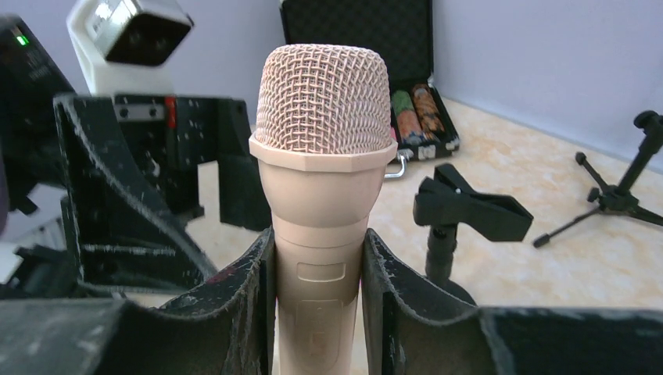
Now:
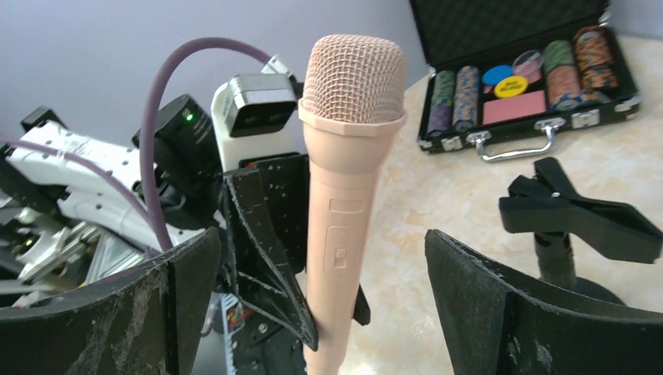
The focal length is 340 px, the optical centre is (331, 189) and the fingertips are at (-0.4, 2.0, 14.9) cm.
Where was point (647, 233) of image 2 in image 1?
[523, 216]
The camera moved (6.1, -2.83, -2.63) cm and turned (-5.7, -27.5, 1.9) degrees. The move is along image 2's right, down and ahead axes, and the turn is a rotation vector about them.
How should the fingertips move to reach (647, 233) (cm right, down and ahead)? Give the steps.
In image 1: (523, 216)
Lens distortion: small
With the camera's turn undone = (523, 216) rotated by (5.7, 27.5, -1.9) degrees = (853, 173)
Parallax in x = 853 - 647 = 206 px
Pixels from centre = 853 - 331 = 522 px
Depth = (focal length × move right - pixels from centre × move ahead) / parallax = (340 × 6.1 - 522 × (-2.63)) / 206 = (2074 - (-1372.86)) / 206 = 3446.86 / 206 = 16.7 cm
Right of the camera ≈ 15.8 cm
Down from the camera ≈ 2.2 cm
Offset = (right, down, depth) - fingertips = (15.8, 2.2, 16.7) - (-0.4, 2.0, 14.9) = (16.2, 0.2, 1.8) cm
Would the fingertips close on that exact spot? no
